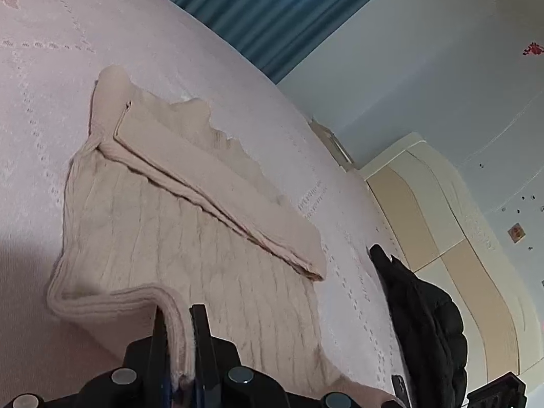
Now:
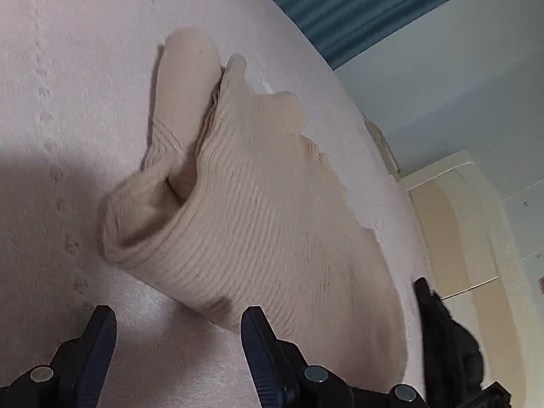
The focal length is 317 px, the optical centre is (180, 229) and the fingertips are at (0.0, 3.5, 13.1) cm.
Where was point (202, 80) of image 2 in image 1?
[119, 98]
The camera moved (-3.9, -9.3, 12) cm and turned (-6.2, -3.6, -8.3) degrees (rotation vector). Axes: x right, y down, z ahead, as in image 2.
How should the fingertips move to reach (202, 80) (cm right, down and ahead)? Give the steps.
Same point in image 1: (119, 98)
Lens distortion: too large to triangulate
Estimated depth ≈ 21.8 cm
Right of the camera ≈ 1.6 cm
Down from the camera ≈ -11.2 cm
From the fingertips = (right, down, depth) − fingertips = (1.6, -11.2, 21.8) − (0.0, 3.5, 13.1) = (1.6, -14.7, 8.7) cm
Between the fingers? no
